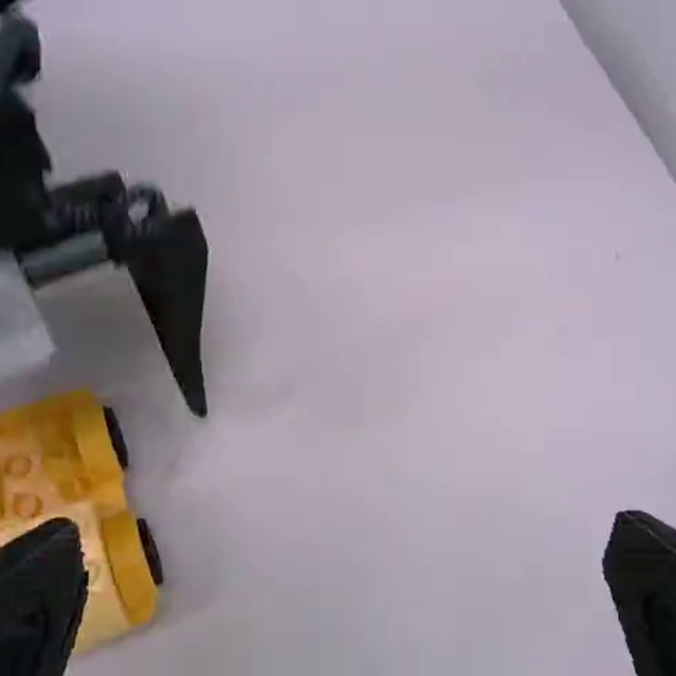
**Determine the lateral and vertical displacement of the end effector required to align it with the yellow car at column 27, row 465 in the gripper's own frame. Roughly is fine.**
It's 12 cm to the left and 6 cm down.

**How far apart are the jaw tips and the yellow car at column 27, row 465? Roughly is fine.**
About 17 cm straight-line.

